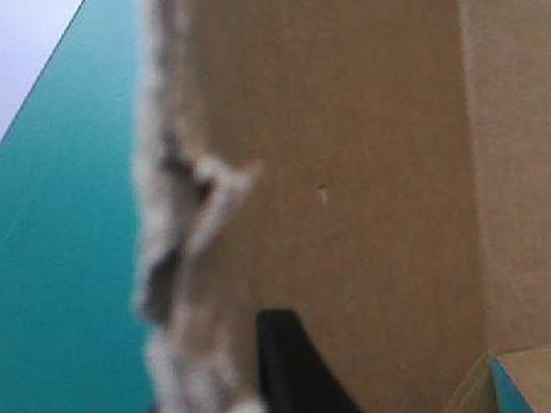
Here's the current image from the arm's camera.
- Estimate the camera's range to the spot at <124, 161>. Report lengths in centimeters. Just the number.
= 53.0
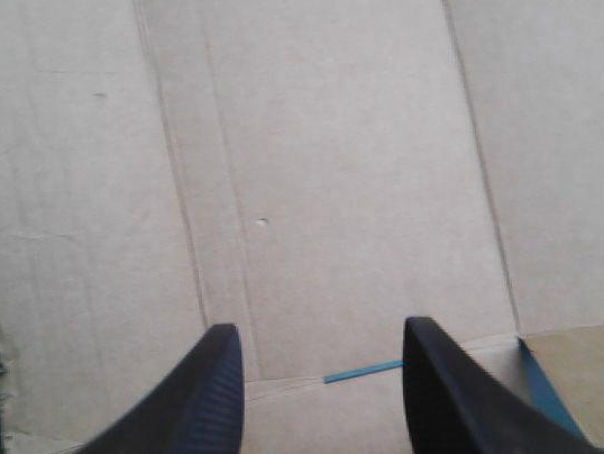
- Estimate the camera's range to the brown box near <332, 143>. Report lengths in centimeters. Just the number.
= 32.3
